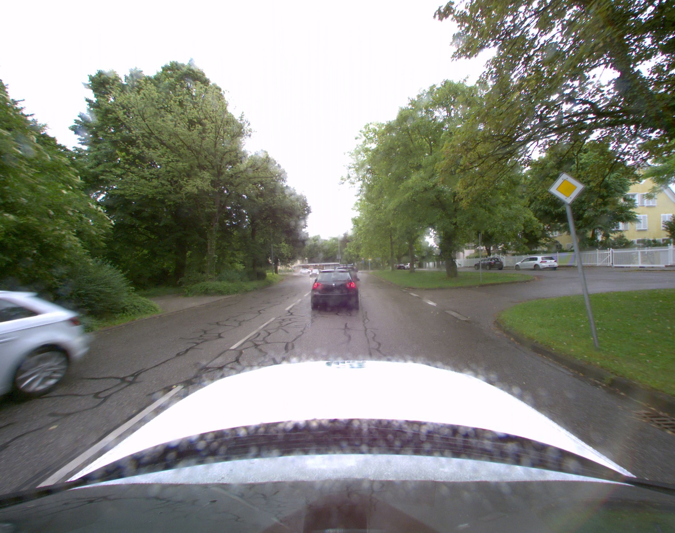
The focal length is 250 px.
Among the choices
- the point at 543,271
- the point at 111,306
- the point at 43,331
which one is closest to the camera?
the point at 43,331

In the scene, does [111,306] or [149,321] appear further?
[149,321]

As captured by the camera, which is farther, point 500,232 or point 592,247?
point 592,247

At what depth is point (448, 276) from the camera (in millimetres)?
19443

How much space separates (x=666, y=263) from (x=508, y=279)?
1536cm

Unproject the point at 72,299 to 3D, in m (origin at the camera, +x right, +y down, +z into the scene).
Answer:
(-4.01, 0.51, 3.75)

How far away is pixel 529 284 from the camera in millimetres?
13283

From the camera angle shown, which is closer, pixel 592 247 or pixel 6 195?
pixel 6 195

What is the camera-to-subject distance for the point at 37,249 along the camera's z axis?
5470 mm

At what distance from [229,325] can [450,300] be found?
8247 millimetres

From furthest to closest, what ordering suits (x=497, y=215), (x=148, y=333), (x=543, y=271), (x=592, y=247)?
(x=592, y=247) > (x=543, y=271) > (x=497, y=215) > (x=148, y=333)

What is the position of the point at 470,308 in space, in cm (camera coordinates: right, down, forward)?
(431, 146, 851)

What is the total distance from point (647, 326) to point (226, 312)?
11.1 metres

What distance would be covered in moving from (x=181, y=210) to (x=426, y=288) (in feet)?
55.2

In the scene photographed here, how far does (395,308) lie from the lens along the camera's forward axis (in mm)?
9163

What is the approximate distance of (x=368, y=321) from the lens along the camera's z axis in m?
7.19

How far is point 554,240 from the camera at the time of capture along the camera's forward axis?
3930cm

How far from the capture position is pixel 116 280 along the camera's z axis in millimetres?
8305

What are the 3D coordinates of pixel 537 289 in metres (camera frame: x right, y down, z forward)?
(8.98, 1.09, 11.63)

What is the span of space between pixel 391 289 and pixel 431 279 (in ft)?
15.9

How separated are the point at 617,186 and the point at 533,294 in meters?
23.4

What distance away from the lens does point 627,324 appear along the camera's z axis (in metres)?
5.12

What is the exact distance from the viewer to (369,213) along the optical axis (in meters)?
31.7
